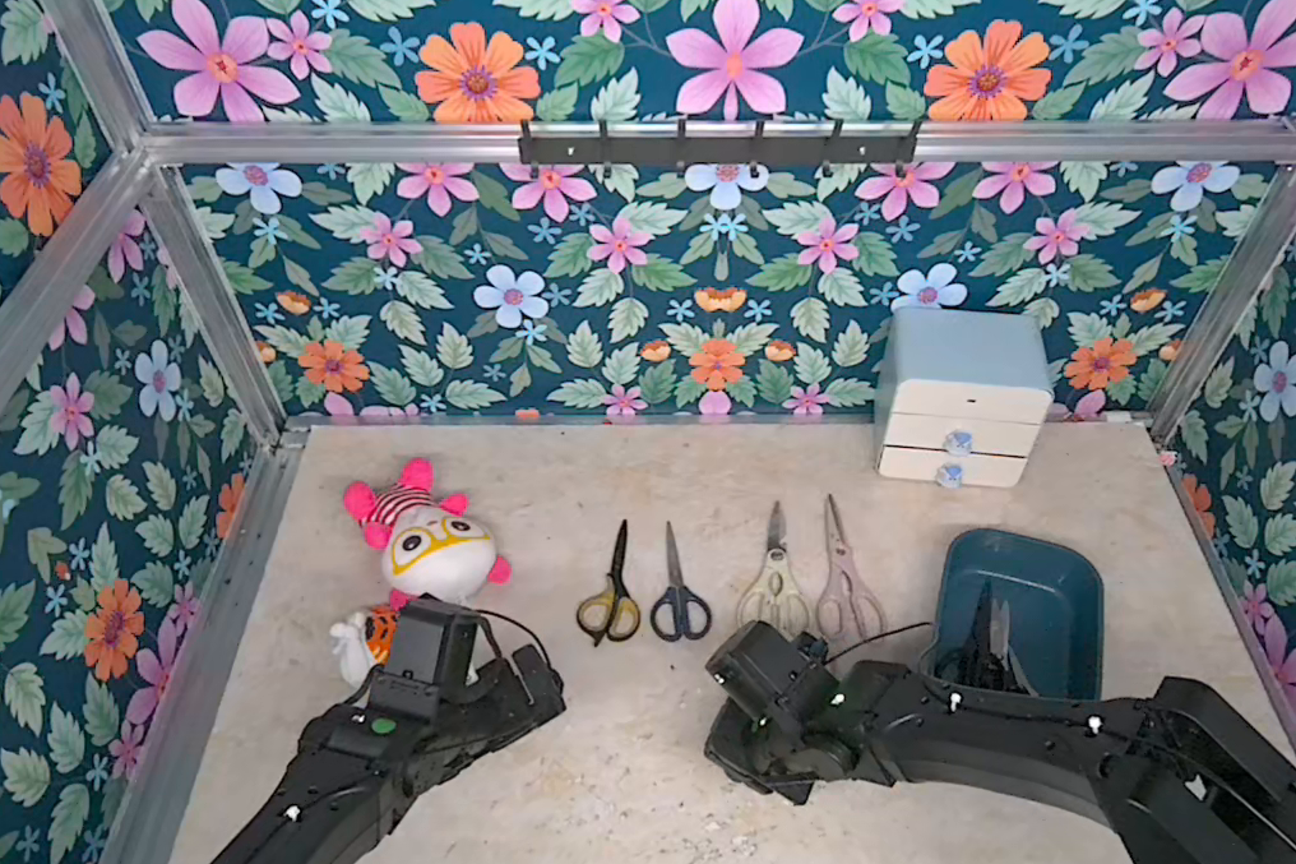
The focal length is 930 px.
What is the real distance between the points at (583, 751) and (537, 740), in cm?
4.8
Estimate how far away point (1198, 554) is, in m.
1.097
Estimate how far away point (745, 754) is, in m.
0.806
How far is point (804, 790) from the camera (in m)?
0.818
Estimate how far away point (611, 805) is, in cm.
90.9
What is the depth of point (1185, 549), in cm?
111.3
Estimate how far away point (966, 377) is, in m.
1.057
